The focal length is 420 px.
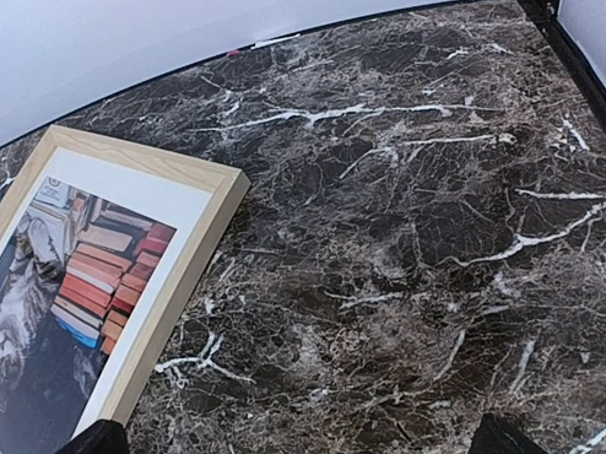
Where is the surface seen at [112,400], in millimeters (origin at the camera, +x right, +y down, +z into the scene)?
(-159, 144, 305)

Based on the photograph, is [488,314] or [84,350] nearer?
[488,314]

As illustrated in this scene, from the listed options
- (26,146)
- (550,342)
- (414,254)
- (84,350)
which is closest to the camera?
(550,342)

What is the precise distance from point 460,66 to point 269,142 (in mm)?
217

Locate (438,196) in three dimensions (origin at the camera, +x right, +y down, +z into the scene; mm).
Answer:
(114, -25, 340)

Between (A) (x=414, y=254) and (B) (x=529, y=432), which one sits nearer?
(B) (x=529, y=432)

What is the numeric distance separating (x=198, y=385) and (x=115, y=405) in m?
0.075

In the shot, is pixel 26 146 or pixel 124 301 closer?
pixel 124 301

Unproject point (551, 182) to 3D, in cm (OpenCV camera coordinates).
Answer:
(21.4, -3.9, 31.7)

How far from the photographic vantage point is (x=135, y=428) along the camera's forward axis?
310 mm

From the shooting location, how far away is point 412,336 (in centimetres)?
29.4

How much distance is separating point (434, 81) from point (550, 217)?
182mm

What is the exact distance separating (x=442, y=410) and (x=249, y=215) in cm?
23.2

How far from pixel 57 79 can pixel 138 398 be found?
465mm

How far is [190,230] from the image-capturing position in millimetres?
378

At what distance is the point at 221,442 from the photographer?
0.953ft

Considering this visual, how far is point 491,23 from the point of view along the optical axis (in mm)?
420

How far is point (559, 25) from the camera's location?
456 mm

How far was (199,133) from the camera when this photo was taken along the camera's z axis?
1.465 ft

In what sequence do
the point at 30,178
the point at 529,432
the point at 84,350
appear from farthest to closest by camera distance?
1. the point at 30,178
2. the point at 84,350
3. the point at 529,432

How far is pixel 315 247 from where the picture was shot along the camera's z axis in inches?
13.64

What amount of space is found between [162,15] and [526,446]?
54.7 centimetres

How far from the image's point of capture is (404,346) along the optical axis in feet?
0.957
